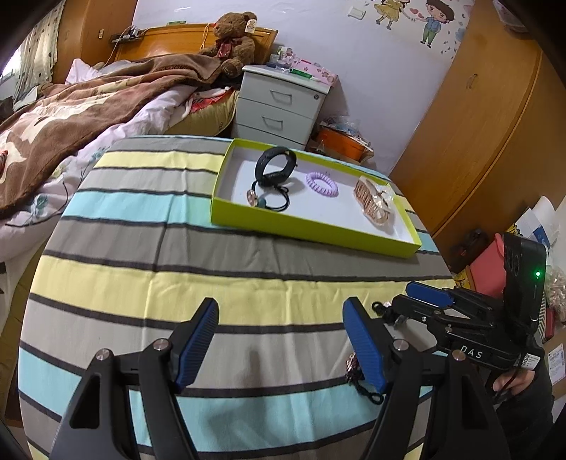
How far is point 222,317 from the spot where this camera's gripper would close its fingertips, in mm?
62

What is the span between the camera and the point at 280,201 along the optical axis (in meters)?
0.269

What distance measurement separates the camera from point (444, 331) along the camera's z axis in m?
0.124

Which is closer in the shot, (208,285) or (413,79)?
(208,285)

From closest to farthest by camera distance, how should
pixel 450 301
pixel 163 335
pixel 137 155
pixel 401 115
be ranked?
pixel 163 335
pixel 450 301
pixel 137 155
pixel 401 115

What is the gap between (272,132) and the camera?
37.68 inches

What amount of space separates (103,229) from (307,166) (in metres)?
0.299

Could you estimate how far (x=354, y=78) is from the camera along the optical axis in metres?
0.990

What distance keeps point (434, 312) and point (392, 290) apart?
87mm

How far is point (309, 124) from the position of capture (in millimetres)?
887

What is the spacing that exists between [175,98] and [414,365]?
2.828 feet

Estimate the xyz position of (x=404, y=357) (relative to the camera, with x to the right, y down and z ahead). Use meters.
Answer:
(0.048, 0.044, 0.065)

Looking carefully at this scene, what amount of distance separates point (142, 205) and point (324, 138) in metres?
1.054

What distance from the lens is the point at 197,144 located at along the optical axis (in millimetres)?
313

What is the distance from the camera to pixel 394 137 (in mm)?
1184

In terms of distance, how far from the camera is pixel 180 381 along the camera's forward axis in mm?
60

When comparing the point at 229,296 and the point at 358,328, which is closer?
the point at 358,328

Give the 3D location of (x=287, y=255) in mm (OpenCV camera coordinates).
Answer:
(8, 12, 224)

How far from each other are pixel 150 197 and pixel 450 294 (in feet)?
1.181

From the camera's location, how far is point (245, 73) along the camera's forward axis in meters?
0.748

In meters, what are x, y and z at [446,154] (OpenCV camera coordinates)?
(0.740, -0.396, 0.695)

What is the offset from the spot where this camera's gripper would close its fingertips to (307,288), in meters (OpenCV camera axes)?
(0.027, 0.008, 0.074)

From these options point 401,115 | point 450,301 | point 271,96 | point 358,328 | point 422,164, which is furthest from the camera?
point 401,115

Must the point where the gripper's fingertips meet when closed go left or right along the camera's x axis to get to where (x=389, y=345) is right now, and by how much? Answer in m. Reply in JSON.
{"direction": "right", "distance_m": 0.045}

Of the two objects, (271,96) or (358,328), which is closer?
(358,328)

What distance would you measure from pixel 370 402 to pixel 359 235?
176 millimetres

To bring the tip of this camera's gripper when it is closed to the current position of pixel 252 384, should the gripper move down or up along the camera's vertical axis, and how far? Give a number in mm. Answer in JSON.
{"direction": "down", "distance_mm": 70}
